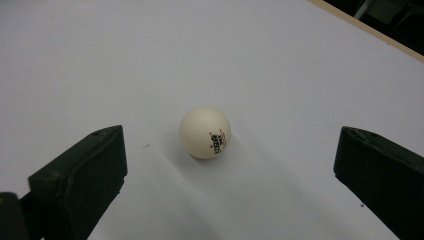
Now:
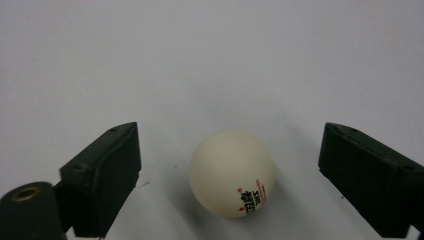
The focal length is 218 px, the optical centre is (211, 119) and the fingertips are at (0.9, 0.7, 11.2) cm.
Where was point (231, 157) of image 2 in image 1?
[205, 117]
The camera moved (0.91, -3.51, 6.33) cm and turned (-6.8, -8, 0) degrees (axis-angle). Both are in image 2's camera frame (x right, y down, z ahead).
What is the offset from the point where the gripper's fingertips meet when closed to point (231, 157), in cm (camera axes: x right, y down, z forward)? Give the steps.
Same point in image 1: (205, 117)
Lens distortion: small
Without the rotation = (205, 117) rotated by (6.8, 8, 0) degrees = (236, 91)
Disparity in y = 91 - 157 = -66 px
Pixels from centre = 91 - 119 = -28 px
Depth = (focal length × move down - pixels from centre × move ahead) / disparity = (218 × (-3.51) - (-28) × 6.33) / (-66) = (-765.18 - (-177.24)) / (-66) = -587.94 / (-66) = 8.9 cm
Right of the camera = (x - centre x) × depth / focal length = (231 - 211) × 8.9 / 218 = 0.8 cm
Down from the camera = (y - centre y) × depth / focal length = (157 - 119) × 8.9 / 218 = 1.6 cm
From the fingertips = (right, down, depth) - fingertips = (0.8, 1.6, 8.9) - (0.9, 0.7, 11.2) = (-0.1, 0.9, -2.3) cm
Would closing now pinch that exact spot? yes
